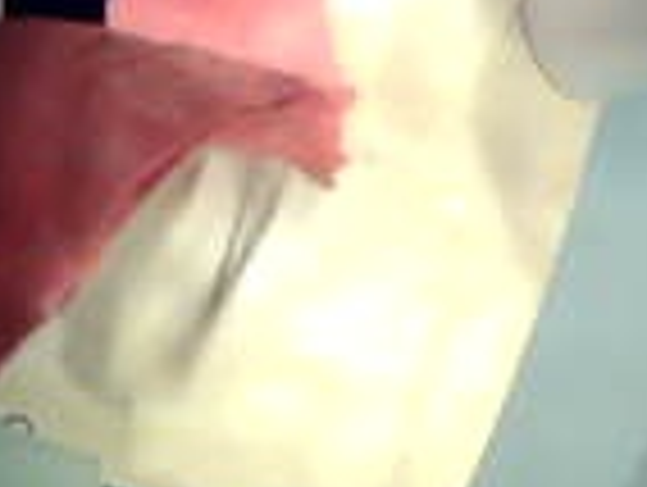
the spot at pixel column 357, row 106 camera depth - 26.7 cm
depth reading for the spot at pixel column 175, row 175 - 24.6 cm
the spot at pixel column 357, row 106–the spot at pixel column 640, row 466 distance - 85.4 cm
farther from camera (the spot at pixel column 526, row 411 vs the spot at pixel column 230, row 370) - the spot at pixel column 526, row 411
